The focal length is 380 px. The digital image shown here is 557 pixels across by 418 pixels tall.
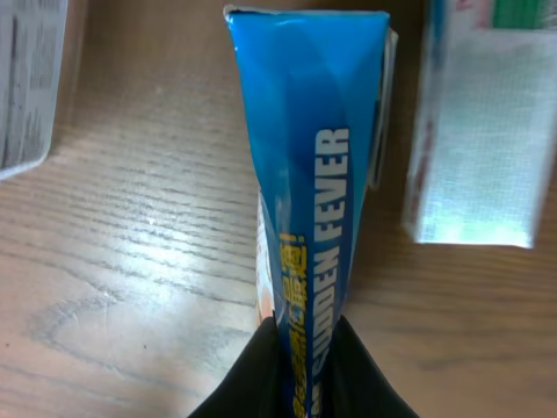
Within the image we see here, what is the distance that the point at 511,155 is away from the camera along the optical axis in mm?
138

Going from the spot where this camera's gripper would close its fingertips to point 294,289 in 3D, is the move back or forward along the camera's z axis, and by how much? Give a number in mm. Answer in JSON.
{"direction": "back", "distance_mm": 28}

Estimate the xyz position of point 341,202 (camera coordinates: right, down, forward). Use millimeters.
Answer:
(11, -1, 63)

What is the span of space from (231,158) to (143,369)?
0.142 metres

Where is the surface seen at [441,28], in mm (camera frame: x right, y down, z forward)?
(60, -66, 134)

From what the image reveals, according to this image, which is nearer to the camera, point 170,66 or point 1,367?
point 170,66

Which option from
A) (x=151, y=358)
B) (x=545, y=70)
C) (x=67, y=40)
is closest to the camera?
(x=545, y=70)

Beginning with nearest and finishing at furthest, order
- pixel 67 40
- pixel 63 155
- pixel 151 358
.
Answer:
pixel 67 40, pixel 63 155, pixel 151 358

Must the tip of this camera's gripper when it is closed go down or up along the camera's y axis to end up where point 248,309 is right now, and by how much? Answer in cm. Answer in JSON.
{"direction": "down", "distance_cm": 2.1}

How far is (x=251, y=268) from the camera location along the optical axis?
0.655 ft

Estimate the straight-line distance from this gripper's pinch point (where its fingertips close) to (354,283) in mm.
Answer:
106

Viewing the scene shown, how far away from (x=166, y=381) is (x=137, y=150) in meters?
0.139

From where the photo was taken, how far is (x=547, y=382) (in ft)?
0.666

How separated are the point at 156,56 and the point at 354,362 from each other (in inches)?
6.16

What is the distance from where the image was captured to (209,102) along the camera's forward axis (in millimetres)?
174

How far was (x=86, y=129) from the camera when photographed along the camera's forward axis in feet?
0.607

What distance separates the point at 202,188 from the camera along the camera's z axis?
7.41 inches

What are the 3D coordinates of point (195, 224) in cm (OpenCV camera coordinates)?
(-4.2, 0.8, 19.5)

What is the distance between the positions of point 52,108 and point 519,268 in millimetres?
236

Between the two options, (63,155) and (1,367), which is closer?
(63,155)

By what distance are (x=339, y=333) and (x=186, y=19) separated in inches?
5.80

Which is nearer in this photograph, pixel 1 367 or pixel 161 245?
pixel 161 245

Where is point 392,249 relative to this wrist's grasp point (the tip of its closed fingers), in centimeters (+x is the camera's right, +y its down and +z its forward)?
(5.2, -1.4, 9.3)

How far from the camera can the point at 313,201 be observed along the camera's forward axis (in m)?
0.062

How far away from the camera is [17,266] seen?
8.46 inches

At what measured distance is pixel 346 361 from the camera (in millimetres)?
69
